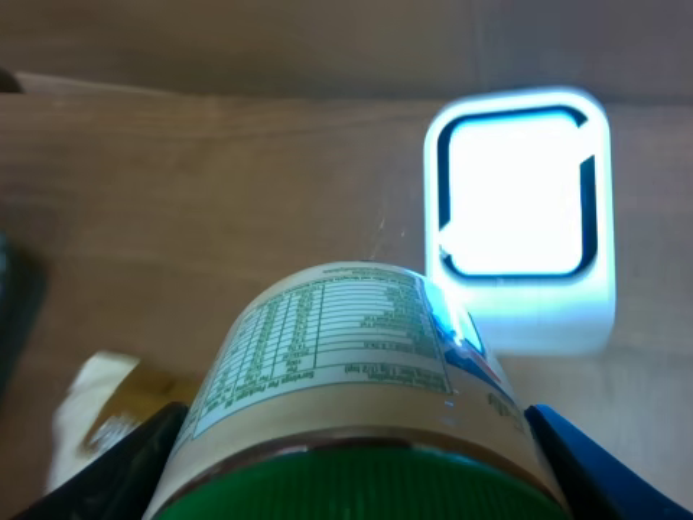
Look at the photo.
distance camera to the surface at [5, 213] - 19.1 inches
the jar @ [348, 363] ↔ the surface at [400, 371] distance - 0.3 inches
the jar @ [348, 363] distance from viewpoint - 3.0 inches
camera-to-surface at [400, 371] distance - 2.9 inches
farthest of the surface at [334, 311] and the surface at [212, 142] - the surface at [212, 142]
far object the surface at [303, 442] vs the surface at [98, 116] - the surface at [98, 116]
